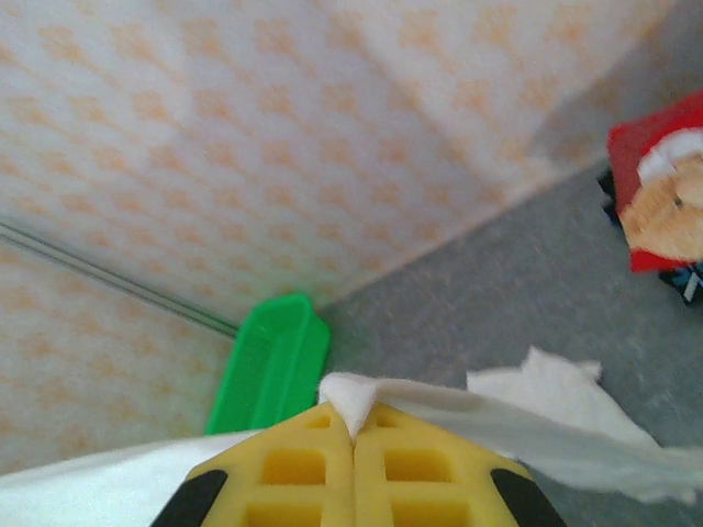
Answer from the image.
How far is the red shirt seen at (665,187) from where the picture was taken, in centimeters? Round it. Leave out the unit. 45
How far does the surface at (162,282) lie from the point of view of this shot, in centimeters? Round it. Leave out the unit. 97
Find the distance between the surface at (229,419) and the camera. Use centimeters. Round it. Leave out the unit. 95
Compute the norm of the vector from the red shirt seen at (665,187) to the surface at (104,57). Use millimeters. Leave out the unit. 708
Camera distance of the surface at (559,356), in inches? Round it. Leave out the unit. 22
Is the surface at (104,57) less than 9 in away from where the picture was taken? nope
